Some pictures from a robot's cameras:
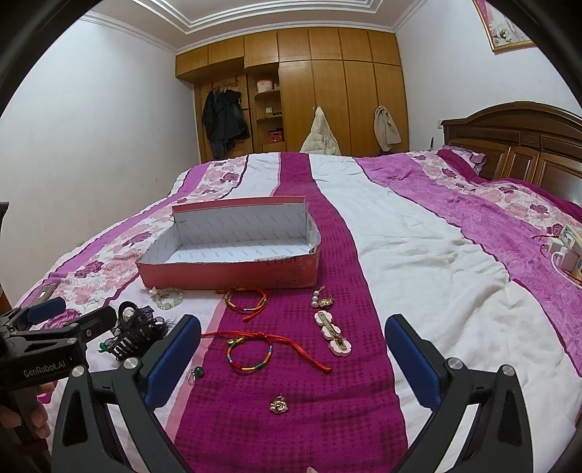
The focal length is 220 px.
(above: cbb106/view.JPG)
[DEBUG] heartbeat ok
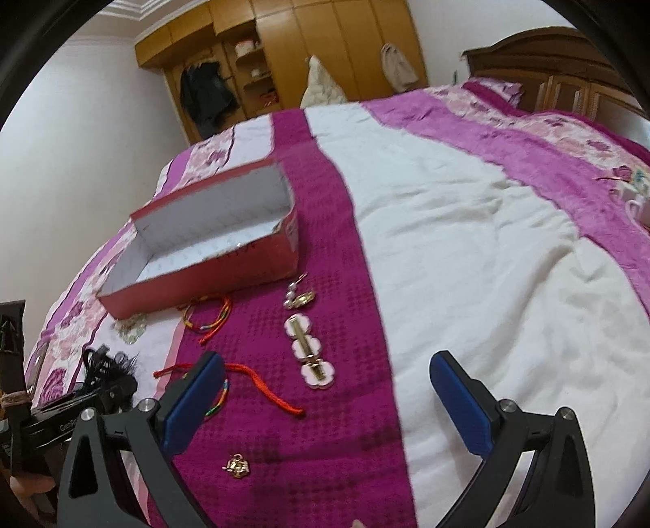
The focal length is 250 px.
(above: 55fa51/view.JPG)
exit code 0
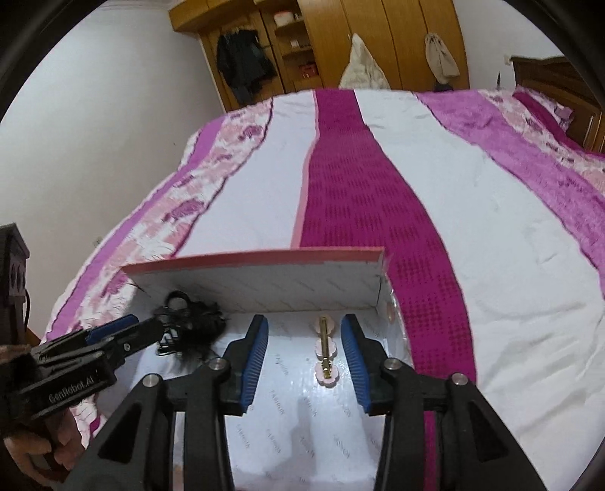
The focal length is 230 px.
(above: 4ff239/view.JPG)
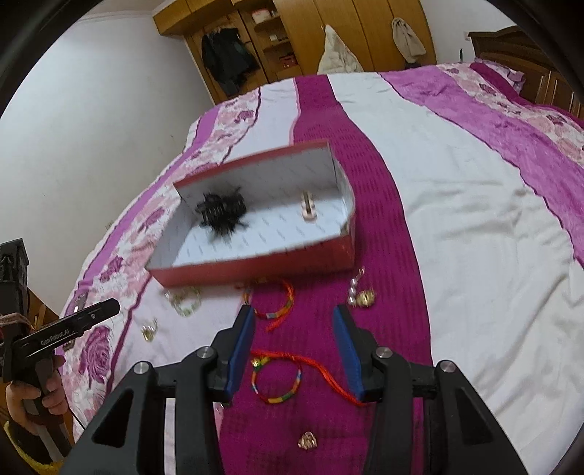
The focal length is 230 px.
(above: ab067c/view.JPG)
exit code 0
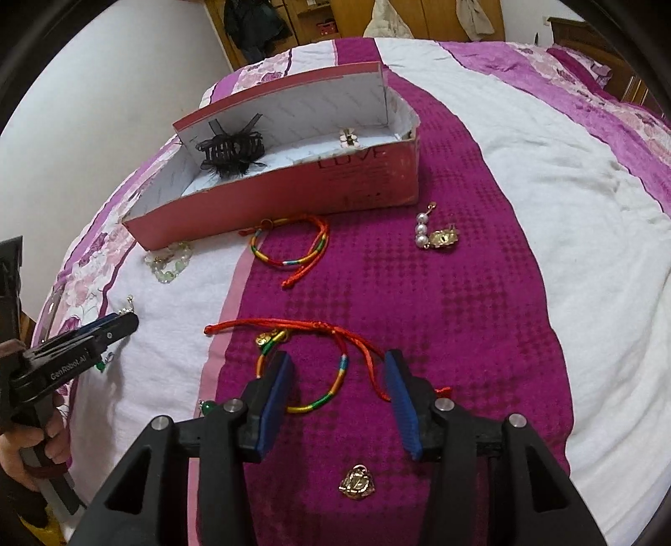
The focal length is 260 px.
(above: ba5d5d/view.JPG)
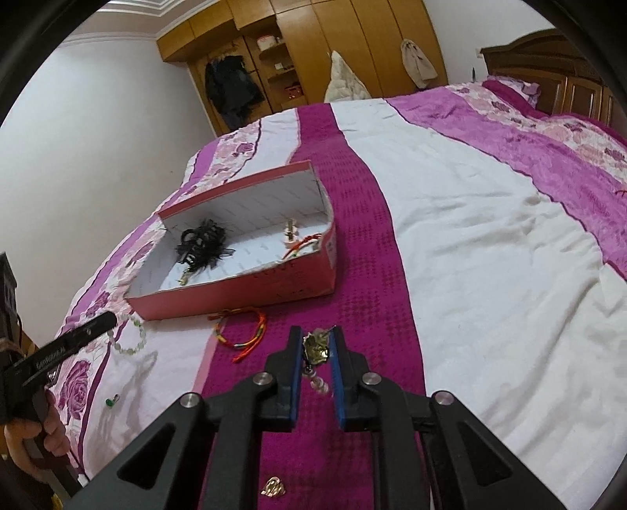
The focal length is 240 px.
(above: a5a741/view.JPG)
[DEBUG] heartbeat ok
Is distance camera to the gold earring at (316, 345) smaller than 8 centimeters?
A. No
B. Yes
A
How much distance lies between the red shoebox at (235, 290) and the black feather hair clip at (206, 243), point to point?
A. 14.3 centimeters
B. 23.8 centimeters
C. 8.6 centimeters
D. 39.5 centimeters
A
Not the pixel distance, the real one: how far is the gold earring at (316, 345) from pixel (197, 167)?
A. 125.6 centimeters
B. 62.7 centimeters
A
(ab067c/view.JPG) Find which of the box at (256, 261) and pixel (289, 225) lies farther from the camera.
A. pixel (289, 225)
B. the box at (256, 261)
A
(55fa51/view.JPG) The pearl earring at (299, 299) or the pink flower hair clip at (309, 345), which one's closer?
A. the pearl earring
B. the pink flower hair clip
B
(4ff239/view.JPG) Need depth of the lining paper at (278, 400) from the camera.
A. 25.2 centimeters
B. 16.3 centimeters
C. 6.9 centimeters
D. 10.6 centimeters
B
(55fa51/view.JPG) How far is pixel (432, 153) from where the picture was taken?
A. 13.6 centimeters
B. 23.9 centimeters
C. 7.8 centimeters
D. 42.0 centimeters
D
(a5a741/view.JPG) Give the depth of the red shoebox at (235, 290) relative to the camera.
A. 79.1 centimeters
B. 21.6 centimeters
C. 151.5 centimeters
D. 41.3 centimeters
B
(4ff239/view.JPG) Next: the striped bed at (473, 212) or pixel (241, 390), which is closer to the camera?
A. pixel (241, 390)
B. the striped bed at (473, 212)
A
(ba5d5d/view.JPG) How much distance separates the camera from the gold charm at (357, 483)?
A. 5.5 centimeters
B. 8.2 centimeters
B
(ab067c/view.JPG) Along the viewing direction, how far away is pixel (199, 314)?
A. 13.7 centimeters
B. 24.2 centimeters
B
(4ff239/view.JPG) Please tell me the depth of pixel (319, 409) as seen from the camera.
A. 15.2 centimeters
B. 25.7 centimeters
A
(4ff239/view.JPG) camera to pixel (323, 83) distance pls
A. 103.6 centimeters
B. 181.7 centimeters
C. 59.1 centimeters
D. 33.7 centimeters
B
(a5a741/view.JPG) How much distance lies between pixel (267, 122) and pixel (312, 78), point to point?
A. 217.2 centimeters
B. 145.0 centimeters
B
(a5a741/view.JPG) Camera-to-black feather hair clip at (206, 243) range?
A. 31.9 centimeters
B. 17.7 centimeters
A
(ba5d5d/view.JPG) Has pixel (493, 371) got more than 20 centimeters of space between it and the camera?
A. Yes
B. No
B
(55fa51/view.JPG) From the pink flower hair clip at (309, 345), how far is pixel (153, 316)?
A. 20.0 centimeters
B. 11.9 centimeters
A
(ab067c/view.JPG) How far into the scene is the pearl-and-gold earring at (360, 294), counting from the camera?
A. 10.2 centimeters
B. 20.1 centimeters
B
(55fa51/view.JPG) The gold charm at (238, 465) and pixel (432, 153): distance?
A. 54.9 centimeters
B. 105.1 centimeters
A
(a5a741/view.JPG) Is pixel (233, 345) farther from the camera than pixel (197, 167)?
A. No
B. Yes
A
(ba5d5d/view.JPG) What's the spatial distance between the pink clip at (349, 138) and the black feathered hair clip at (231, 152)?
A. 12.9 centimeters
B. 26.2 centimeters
A
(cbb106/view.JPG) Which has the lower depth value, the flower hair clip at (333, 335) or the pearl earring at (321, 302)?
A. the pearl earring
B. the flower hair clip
B
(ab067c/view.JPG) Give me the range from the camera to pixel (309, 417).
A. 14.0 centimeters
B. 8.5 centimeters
A
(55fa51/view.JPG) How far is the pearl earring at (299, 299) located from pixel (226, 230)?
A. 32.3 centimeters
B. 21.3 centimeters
B
